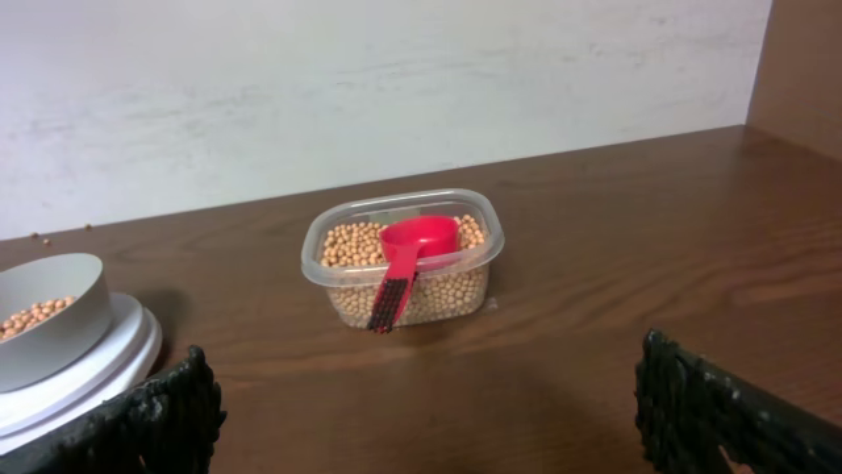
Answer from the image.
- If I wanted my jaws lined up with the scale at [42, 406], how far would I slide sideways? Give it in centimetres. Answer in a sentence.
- In the left-right direction, the scale at [42, 406] is displaced from the claw by 25.0 centimetres to the left.
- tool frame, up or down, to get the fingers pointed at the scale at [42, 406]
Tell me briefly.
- You'd move down.
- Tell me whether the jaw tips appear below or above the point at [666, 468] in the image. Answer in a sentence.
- In the image, the jaw tips are above the point at [666, 468].
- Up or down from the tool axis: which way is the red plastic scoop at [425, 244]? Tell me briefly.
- Move down.
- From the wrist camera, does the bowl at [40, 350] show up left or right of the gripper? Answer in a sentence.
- In this image, the bowl at [40, 350] sits on the gripper's left.
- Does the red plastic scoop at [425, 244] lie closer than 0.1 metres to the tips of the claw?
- no
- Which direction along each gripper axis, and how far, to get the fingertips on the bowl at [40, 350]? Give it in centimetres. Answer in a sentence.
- It's 25.1 centimetres to the left, 11.6 centimetres down and 15.0 centimetres forward in the gripper's frame.
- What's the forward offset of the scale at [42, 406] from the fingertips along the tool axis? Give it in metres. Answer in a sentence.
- For the fingertips to be even with the scale at [42, 406], the arm must advance 0.135 metres.
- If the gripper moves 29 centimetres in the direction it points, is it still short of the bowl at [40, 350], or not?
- no
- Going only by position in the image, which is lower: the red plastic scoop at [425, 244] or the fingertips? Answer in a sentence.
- The fingertips are lower in the image.
